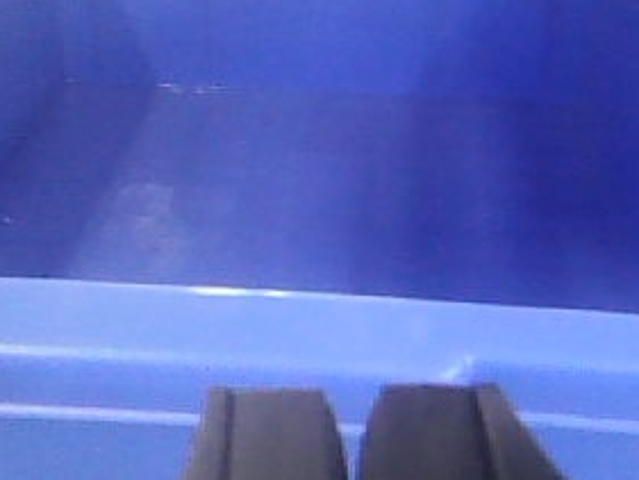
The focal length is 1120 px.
does pixel (x=103, y=164) sit closer to the lens than pixel (x=287, y=317) does
a. Yes
b. No
Answer:
b
Where along the depth axis is pixel (x=144, y=83), counting from the camera?
a. 14.4 centimeters
b. 145.9 centimeters
c. 31.2 centimeters
d. 67.5 centimeters
Answer:
d
Say the depth of pixel (x=67, y=96).
a. 65.9 centimeters
b. 6.7 centimeters
c. 14.4 centimeters
d. 30.8 centimeters
Answer:
a
Give the depth of pixel (x=478, y=469) relative to the camera.
a. 9.5 centimeters
b. 6.4 centimeters
Answer:
a
Pick the farther one: pixel (x=62, y=278) or pixel (x=371, y=330).
a. pixel (x=62, y=278)
b. pixel (x=371, y=330)
Answer:
a
Please give distance of pixel (x=144, y=83) from pixel (x=478, y=469).
a. 132.6 centimeters
b. 60.3 centimeters
c. 12.5 centimeters
d. 27.4 centimeters
Answer:
b
Distance between pixel (x=287, y=317) and pixel (x=371, y=330) please
a. 3.2 centimeters
b. 1.6 centimeters
Answer:
b
